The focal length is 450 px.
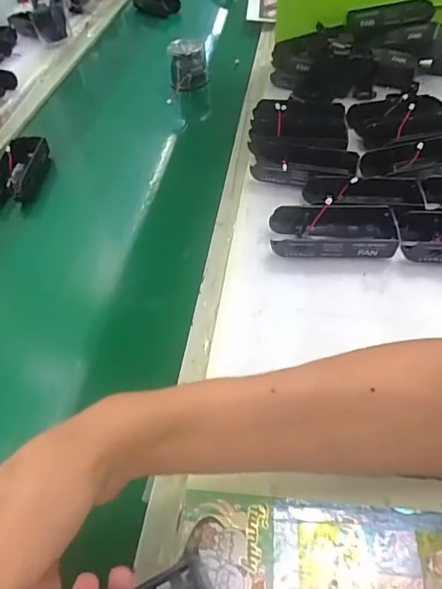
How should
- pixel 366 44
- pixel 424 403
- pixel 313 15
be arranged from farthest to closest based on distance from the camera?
pixel 313 15 > pixel 366 44 > pixel 424 403

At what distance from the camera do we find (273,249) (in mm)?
404

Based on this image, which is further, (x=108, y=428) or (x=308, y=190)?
(x=308, y=190)

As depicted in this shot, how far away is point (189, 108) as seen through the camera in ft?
2.29

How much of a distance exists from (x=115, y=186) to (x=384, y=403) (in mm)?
1224

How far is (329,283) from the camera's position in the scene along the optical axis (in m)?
0.39

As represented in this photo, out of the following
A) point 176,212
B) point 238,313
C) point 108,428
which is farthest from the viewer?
point 176,212

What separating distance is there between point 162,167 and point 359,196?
22.8 cm

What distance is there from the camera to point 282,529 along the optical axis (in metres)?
0.27

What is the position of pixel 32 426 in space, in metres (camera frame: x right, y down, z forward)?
(-0.549, 0.383, 1.314)

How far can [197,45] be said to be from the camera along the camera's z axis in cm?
64.5

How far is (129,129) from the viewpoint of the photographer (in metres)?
1.21

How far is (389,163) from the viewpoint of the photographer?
0.47 meters

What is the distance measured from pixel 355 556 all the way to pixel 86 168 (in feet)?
3.97

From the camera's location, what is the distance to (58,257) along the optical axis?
1.34 metres

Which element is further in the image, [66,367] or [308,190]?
[66,367]

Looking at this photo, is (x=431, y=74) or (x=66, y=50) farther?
(x=66, y=50)

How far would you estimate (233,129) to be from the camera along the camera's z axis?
2.501 ft

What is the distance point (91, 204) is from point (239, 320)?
1060mm

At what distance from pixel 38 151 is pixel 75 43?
1.215 ft

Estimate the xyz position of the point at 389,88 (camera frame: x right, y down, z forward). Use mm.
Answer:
(223, -273, 587)

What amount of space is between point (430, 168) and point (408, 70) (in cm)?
21.2

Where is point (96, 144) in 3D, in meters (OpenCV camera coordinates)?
(-0.342, -0.414, 1.208)
